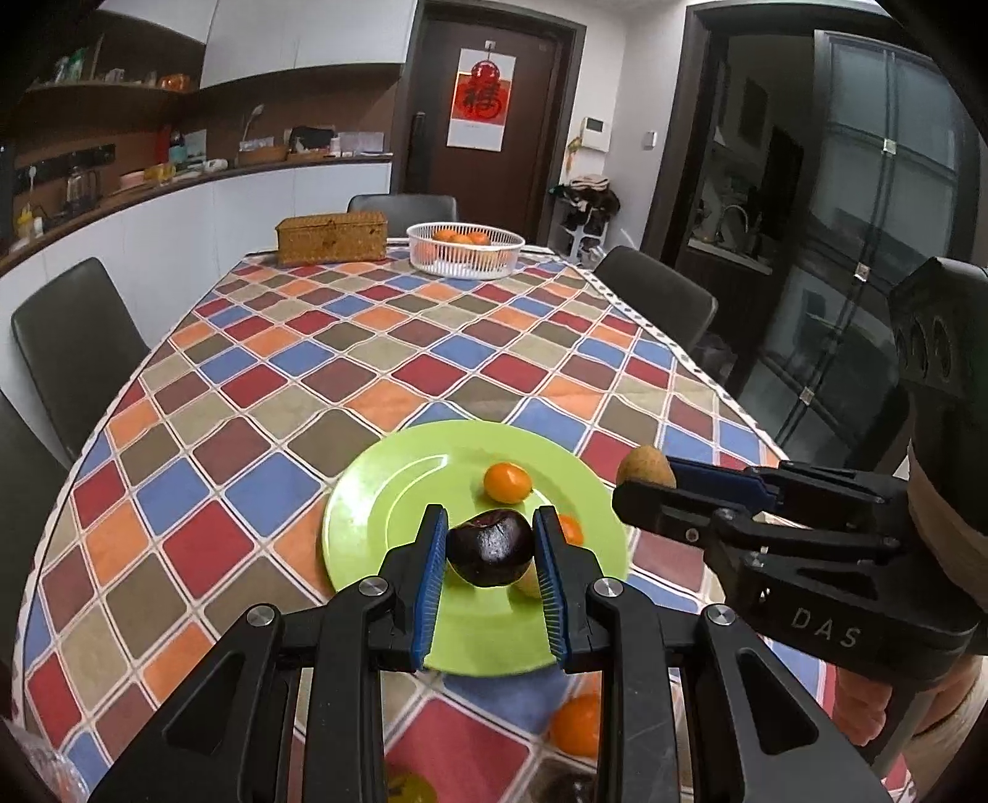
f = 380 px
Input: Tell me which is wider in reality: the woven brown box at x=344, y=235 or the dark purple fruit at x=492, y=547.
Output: woven brown box
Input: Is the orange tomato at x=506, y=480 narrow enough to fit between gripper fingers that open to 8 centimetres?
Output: Yes.
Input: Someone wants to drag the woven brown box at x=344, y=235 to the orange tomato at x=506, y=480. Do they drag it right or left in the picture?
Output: right
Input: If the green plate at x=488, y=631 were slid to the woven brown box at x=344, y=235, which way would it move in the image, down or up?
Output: up
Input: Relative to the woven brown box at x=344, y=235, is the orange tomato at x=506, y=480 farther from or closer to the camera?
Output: closer
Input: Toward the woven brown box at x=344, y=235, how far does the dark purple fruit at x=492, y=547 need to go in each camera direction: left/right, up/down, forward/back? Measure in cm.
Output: 31.7 to the left; 44.1 up; 60.7 forward
